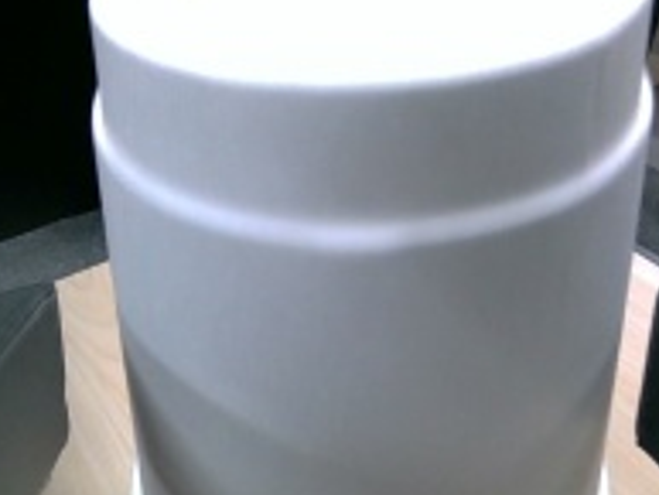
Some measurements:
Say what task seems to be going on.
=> Possibly approaching or grasping an object
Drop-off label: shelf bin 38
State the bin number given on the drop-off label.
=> Bin 38
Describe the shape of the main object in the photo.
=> It is roughly cylindrical, with a flat round top and a raised ridge running around it.
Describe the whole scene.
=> A plain white object with a bright top fills most of the view in a slightly blurry close-up. Behind it are a light wood-grain surface, some dark grey shapes at the sides and a black area at the upper left.
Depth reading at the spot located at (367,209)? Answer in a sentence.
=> The estimated depth of the spot located at (367,209) from the camera is 8 cm.
